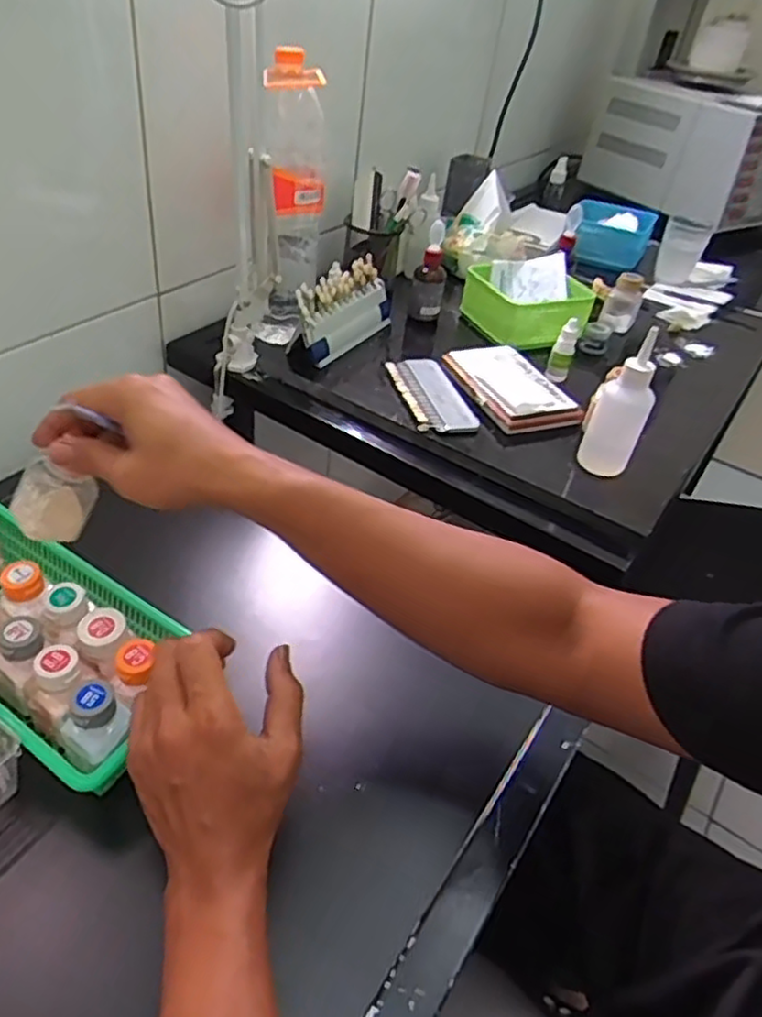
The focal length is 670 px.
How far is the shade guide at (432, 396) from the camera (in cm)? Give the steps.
Edge pixels: (385, 364), (477, 430)
Real size ~ 12.8 cm
Size in pixels = sqrt((477 - 385)**2 + (430 - 364)**2) = 113 px
Depth = focal length * real size / size in pixels = 670 * 12.8 / 113 = 75.9 cm
